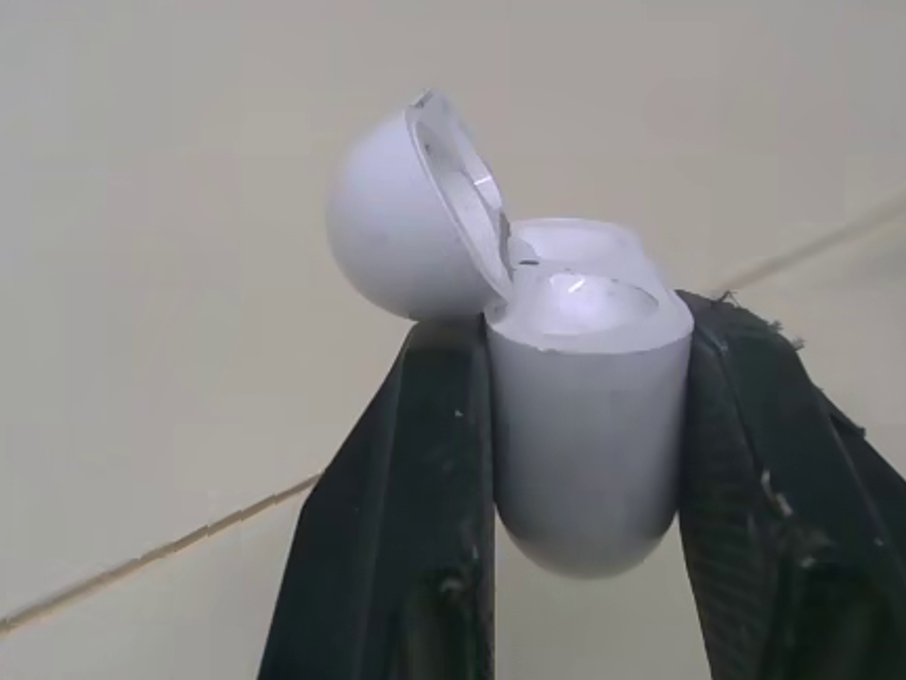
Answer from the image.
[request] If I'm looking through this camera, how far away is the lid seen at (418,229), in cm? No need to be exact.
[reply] Looking through the camera, the lid seen at (418,229) is about 8 centimeters away.
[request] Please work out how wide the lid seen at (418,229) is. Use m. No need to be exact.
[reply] A grasp on the lid seen at (418,229) requires a jaw opening of about 0.02 meters.
